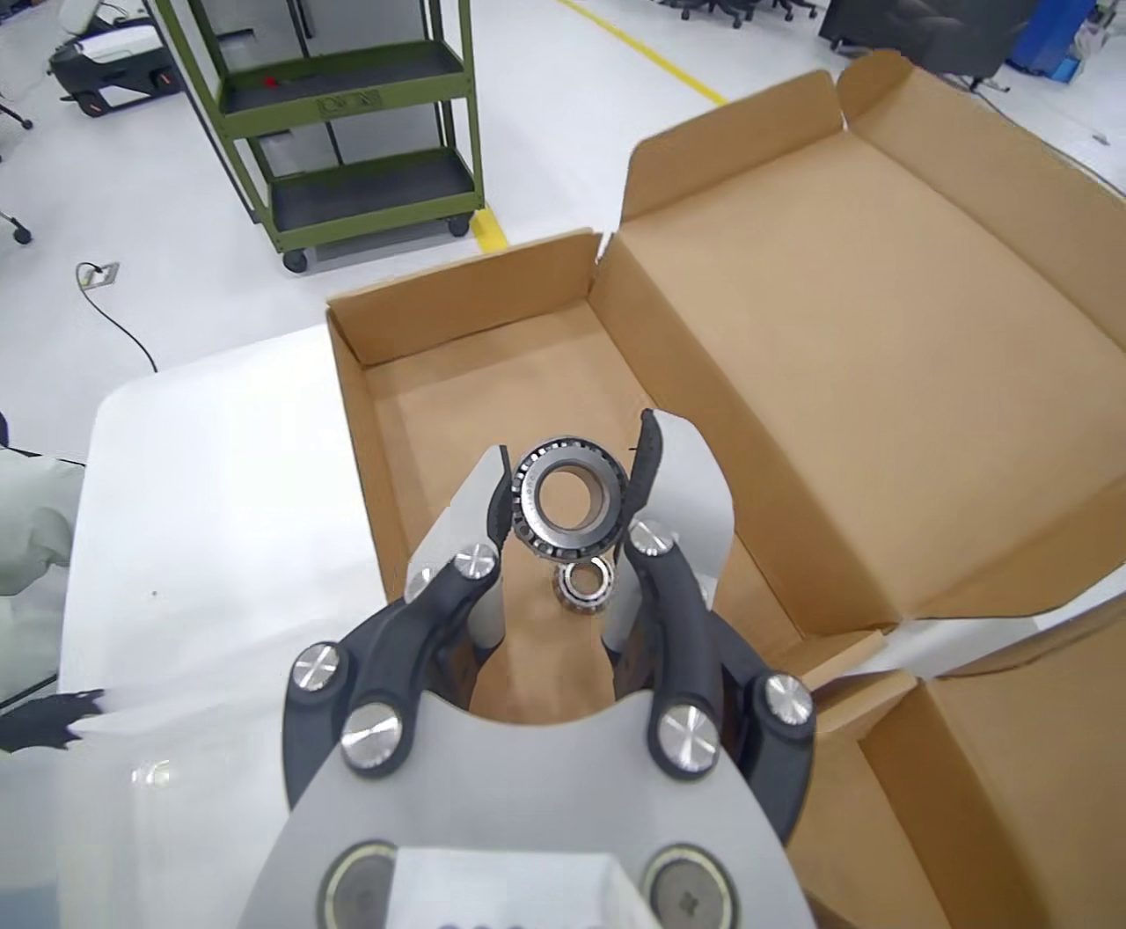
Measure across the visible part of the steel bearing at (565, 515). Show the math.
Actual size ≈ 3.7 cm
Edge pixels: (561, 561), (573, 436)
Size in pixels = √((573 − 561)² + (561 − 436)²) = 126 px
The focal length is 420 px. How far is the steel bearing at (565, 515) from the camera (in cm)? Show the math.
Distance = focal length × actual size / size in pixels = 420 × 3.7 / 126 = 12.3 cm
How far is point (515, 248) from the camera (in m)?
0.301
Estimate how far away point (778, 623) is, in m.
0.228
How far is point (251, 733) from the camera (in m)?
0.220
